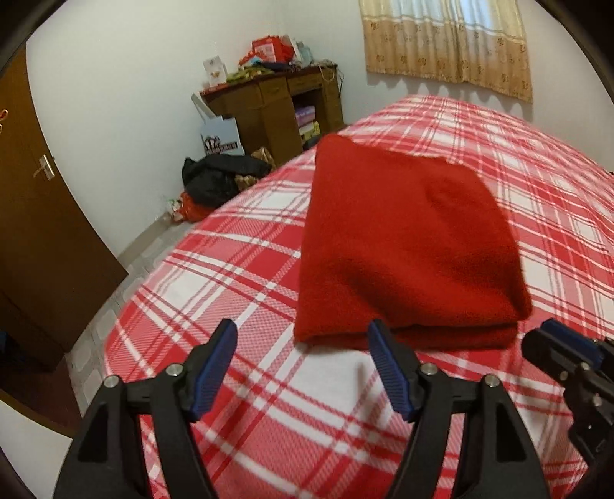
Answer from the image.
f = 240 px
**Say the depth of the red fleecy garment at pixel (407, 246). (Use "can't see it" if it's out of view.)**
5.8 inches from the camera.

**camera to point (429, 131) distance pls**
Its depth is about 15.5 inches.

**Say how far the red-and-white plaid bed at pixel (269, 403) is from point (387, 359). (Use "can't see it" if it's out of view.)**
I get 3.2 inches.

